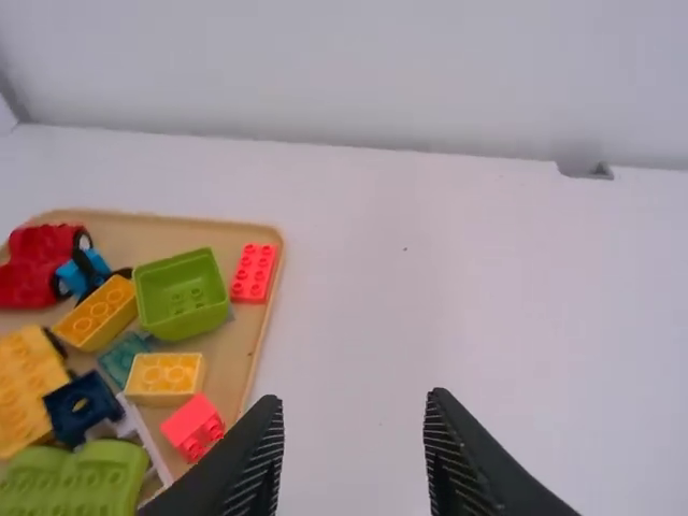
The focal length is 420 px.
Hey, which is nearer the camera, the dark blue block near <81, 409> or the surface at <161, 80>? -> the dark blue block near <81, 409>
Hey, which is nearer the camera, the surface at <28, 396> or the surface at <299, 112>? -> the surface at <28, 396>
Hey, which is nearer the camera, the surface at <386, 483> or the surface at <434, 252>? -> the surface at <386, 483>
